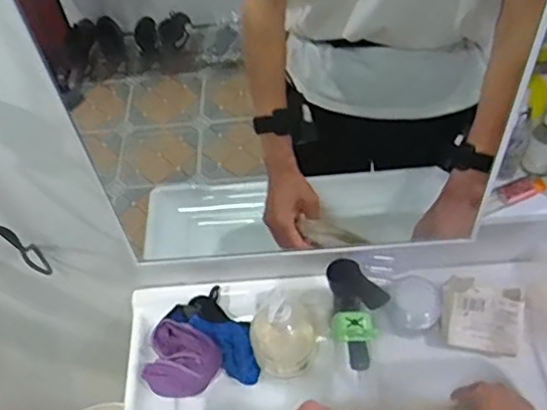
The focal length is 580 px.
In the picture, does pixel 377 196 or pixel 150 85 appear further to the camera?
pixel 150 85

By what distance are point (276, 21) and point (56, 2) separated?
170.0 cm

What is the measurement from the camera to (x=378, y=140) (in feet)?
3.101

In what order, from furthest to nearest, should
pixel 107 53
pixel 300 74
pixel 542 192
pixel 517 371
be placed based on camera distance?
pixel 107 53 → pixel 300 74 → pixel 517 371 → pixel 542 192

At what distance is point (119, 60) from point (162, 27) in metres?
0.237

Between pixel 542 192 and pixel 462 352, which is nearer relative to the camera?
pixel 542 192

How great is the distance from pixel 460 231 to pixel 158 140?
1.605 meters

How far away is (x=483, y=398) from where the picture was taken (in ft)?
2.069

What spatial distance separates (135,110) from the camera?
236.9 centimetres

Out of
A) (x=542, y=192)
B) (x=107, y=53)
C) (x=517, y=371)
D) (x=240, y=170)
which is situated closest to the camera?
(x=542, y=192)

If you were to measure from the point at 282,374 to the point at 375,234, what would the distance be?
0.297 metres

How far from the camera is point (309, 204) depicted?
0.780m

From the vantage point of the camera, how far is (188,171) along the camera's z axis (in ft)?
7.032

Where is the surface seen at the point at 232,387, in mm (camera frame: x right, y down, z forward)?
(-56, 252, 795)

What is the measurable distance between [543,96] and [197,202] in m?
0.547

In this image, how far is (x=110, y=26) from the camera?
243.2 cm

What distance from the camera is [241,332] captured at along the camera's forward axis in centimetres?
78.0

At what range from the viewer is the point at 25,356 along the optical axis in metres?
1.041

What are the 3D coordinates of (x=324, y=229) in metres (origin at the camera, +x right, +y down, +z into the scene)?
(0.068, 0.033, 0.784)

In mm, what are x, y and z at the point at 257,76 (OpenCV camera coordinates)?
(-22, -176, 795)

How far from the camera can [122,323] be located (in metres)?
0.901

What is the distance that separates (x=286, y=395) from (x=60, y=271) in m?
0.369

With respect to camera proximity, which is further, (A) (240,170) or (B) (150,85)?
(B) (150,85)
